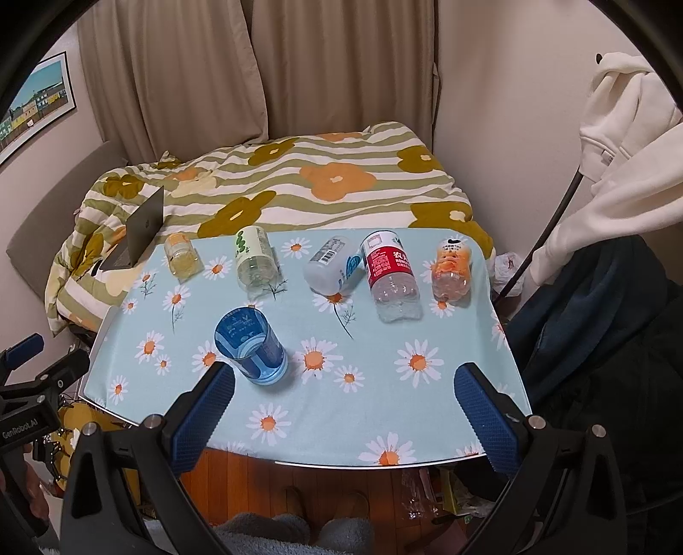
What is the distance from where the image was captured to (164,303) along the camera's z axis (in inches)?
15.85

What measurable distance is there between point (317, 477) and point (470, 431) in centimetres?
81.1

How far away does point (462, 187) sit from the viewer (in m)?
1.097

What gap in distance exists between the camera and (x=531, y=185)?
0.606 metres

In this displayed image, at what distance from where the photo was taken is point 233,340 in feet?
0.907

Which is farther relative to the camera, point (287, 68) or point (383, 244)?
point (287, 68)

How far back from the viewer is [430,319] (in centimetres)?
35.9

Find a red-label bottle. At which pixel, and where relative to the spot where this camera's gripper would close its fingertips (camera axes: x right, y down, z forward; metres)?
(391, 273), offset (0.063, -0.058, 0.210)

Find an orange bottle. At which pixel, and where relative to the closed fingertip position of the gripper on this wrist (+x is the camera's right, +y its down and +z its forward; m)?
(453, 267), offset (0.155, -0.069, 0.213)

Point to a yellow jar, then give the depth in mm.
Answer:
[182, 258], 409 mm

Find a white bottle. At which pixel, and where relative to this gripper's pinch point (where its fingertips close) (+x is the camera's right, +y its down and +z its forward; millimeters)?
(335, 269), offset (-10, -65, 229)

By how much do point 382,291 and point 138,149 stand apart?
1.924 metres

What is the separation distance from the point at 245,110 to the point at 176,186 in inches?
23.55

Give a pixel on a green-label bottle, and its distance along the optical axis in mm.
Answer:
(255,263), 373 mm

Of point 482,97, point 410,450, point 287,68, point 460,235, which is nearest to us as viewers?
point 410,450

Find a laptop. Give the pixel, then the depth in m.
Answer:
(139,233), 0.743 m

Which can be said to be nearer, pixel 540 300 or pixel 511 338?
pixel 540 300

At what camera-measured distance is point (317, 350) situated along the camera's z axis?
340mm

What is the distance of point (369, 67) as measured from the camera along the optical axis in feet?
3.590

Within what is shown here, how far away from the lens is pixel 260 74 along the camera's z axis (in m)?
1.008

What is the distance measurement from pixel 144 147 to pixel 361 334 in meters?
1.914

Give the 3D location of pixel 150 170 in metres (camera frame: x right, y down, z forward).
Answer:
(-1.199, -0.754, 1.193)

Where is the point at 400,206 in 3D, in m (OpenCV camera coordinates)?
(0.159, -0.227, 0.676)
